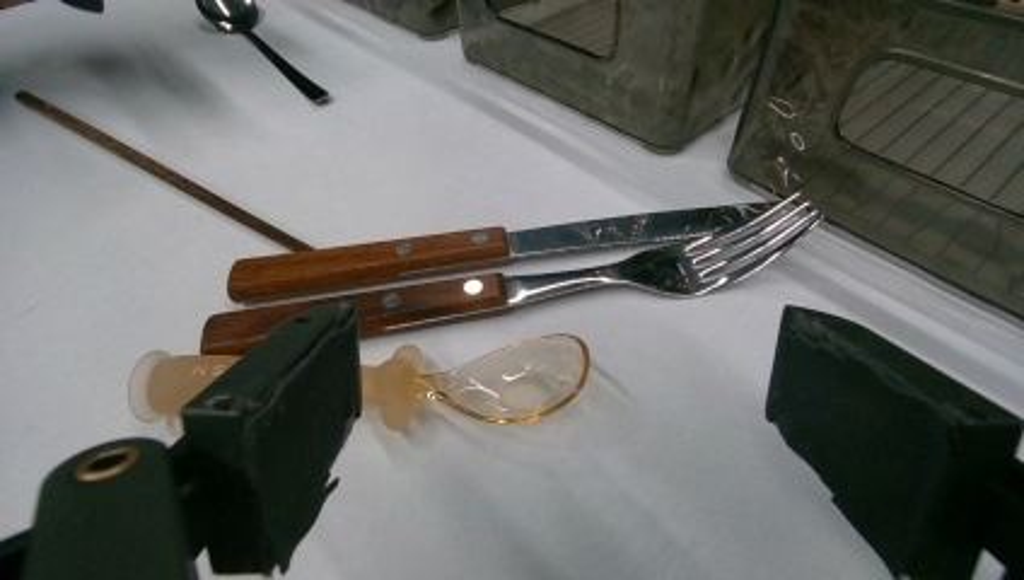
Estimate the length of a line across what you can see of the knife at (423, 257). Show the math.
Real size ≈ 18.8 cm
Edges: (229, 282), (758, 214)
Apparent size = √((758 − 229)² + (282 − 214)²) = 533 px
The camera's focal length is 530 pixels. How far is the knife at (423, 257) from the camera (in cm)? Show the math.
Depth = focal length × real size / apparent size = 530 × 18.8 / 533 = 18.7 cm
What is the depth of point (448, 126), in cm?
25.3
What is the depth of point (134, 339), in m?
0.177
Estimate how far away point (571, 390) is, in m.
0.152
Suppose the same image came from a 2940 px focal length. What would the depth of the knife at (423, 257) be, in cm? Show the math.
Depth = focal length × real size / apparent size = 2940 × 18.8 / 533 = 103.7 cm
